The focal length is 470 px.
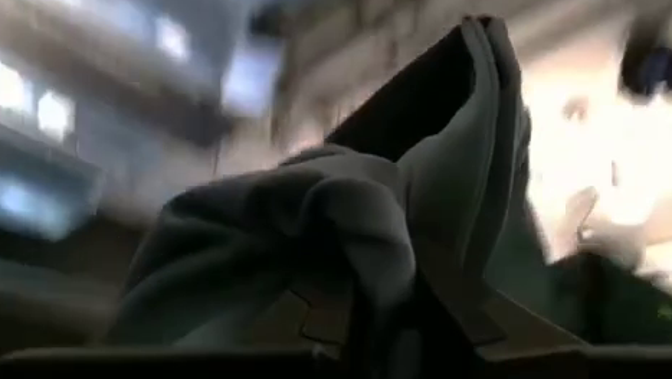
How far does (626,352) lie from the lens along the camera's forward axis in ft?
0.119

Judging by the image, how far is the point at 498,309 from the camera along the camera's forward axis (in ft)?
0.226

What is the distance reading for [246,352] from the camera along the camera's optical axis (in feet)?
0.118

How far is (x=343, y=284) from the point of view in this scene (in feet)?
0.251

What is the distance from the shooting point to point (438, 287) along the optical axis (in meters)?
0.076

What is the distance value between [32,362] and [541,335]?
2.23 inches

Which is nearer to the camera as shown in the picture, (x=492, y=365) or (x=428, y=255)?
(x=492, y=365)

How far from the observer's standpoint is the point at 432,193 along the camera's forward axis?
0.332 feet

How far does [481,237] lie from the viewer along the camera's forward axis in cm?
10.2

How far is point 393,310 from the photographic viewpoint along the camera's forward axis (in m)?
0.077

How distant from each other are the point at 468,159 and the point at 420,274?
0.031m

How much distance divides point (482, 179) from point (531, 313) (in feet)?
0.125

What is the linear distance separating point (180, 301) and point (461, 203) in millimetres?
60

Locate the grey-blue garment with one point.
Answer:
(346,221)

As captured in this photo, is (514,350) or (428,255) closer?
(514,350)

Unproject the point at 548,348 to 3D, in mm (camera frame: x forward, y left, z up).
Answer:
(57, -26, -19)

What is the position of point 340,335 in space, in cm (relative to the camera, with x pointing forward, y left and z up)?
(6.1, 0.0, -1.9)
